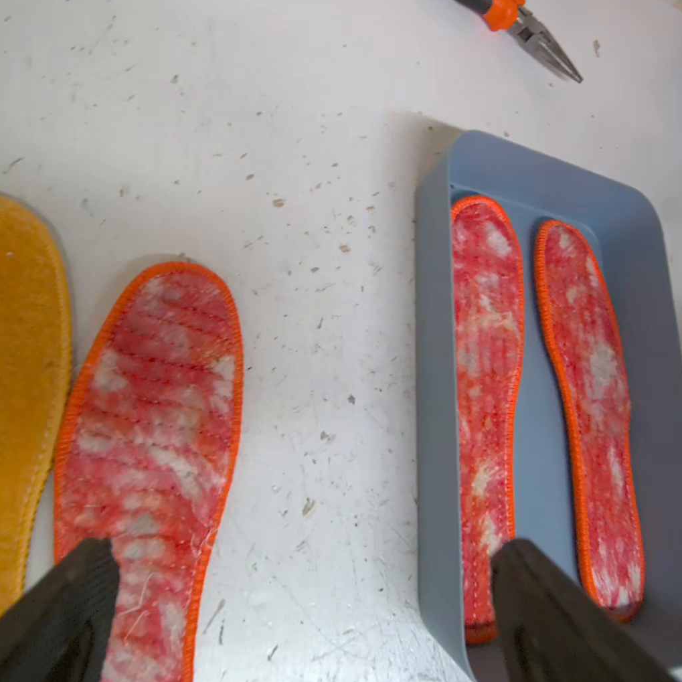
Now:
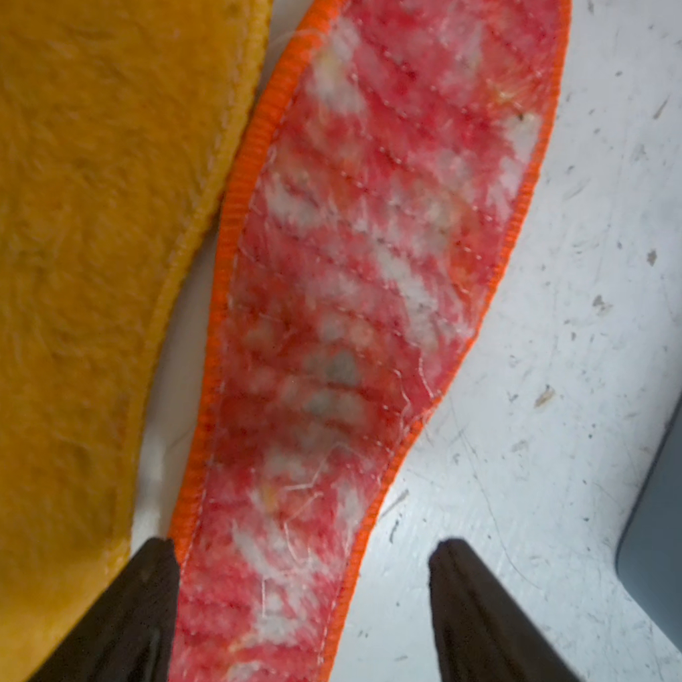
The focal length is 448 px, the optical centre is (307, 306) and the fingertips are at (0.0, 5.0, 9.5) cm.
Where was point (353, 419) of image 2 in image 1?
[160, 555]
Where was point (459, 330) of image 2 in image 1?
[214, 480]
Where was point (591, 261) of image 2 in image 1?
[309, 414]
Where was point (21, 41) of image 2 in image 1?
out of view
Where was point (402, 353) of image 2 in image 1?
[181, 504]
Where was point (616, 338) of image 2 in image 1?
[348, 454]
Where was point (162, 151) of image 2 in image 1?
[19, 437]
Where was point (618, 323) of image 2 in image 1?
[344, 444]
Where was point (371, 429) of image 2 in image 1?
[174, 559]
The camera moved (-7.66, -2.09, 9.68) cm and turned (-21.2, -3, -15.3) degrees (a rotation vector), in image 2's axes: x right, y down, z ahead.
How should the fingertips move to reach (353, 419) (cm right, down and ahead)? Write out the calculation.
Match in image 1: (160, 555)
Lens distortion: small
Without the rotation = (160, 555) rotated by (21.2, 3, 15.3) degrees = (167, 330)
Disparity in x = 167 - 353 = -186 px
Pixels from centre = 167 - 307 = -140 px
Depth = (focal length × move right - pixels from centre × move ahead) / disparity = (448 × (-7.66) - (-140) × 9.68) / (-186) = (-3431.68 - (-1355.2)) / (-186) = -2076.48 / (-186) = 11.2 cm
Right of the camera ≈ 1.1 cm
Down from the camera ≈ 2.6 cm
Offset = (right, down, depth) - fingertips = (1.1, 2.6, 11.2) - (0.0, 5.0, 9.5) = (1.1, -2.4, 1.7) cm
Would closing now pinch that exact spot? no
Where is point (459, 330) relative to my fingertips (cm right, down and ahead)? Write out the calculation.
Match in image 1: (214, 480)
Lens distortion: small
Without the rotation = (214, 480) rotated by (21.2, 3, 15.3) degrees = (225, 282)
Disparity in x = 225 - 459 = -234 px
Pixels from centre = 225 - 307 = -82 px
Depth = (focal length × move right - pixels from centre × move ahead) / disparity = (448 × (-7.66) - (-82) × 9.68) / (-234) = (-3431.68 - (-793.76)) / (-234) = -2637.92 / (-234) = 11.3 cm
Right of the camera = (x - centre x) × depth / focal length = (459 - 307) × 11.3 / 448 = 3.8 cm
Down from the camera = (y - centre y) × depth / focal length = (330 - 306) × 11.3 / 448 = 0.6 cm
Offset = (right, down, depth) - fingertips = (3.8, 0.6, 11.3) - (0.0, 5.0, 9.5) = (3.8, -4.4, 1.8) cm
Would closing now pinch that exact spot? no
